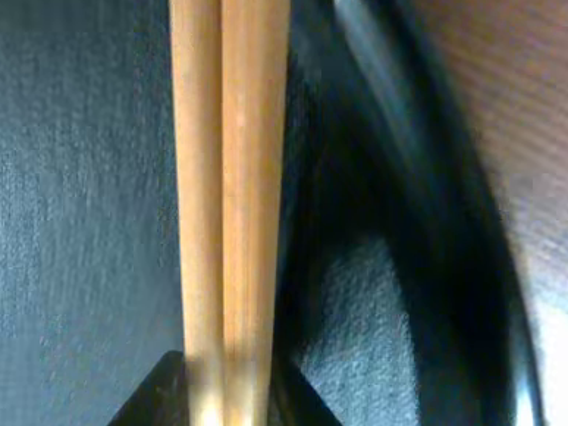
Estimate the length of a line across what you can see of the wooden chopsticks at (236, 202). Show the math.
Actual size ~ 1.7 cm
Edges: (179, 202), (279, 202)
Apparent size = 279 - 179 = 100 px
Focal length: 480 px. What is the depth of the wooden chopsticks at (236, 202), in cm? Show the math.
Depth = focal length * actual size / apparent size = 480 * 1.7 / 100 = 8.2 cm
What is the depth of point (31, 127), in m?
0.098
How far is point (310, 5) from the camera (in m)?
0.074
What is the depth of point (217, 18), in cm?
7.2
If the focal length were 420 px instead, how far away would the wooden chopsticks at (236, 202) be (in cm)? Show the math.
Depth = focal length * actual size / apparent size = 420 * 1.7 / 100 = 7.1 cm
